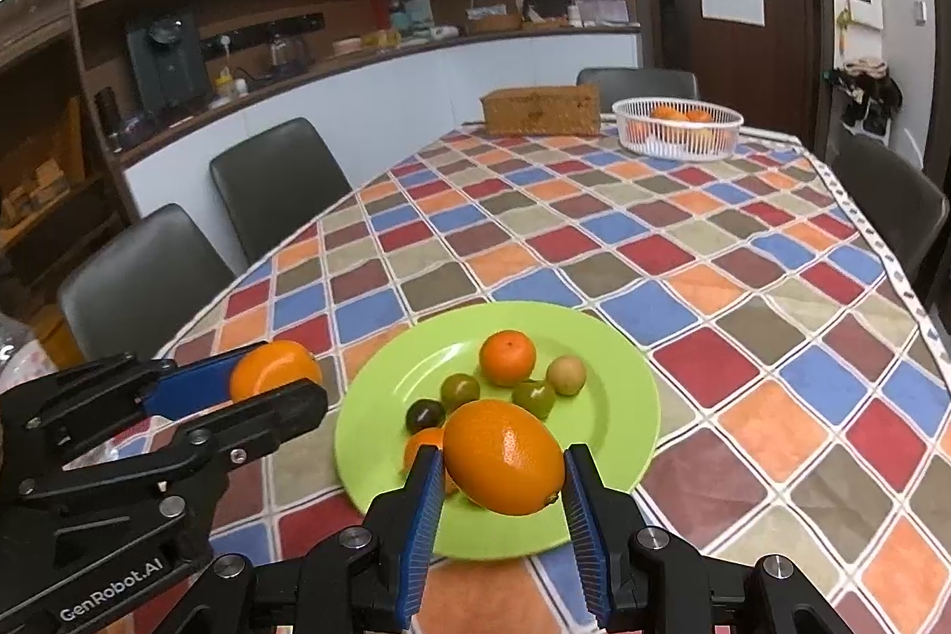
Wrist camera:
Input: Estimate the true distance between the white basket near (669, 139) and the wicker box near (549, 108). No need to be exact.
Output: 0.28 m
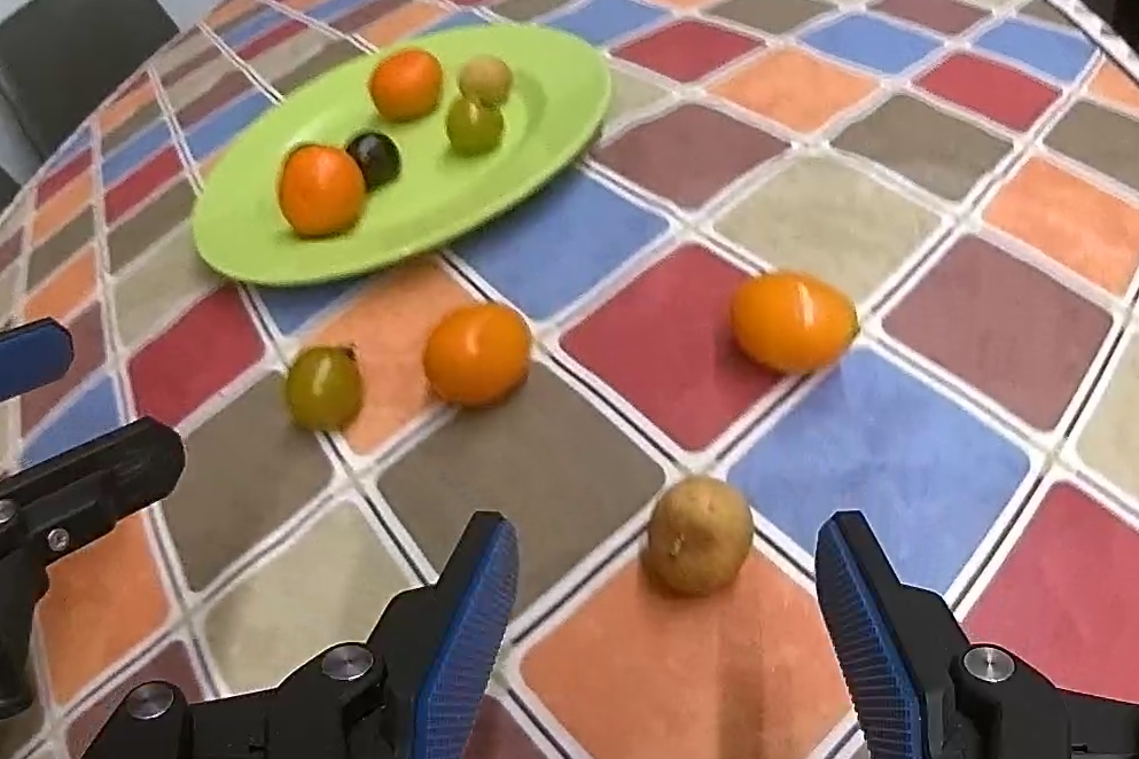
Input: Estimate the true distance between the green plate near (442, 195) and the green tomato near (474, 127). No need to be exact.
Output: 0.03 m
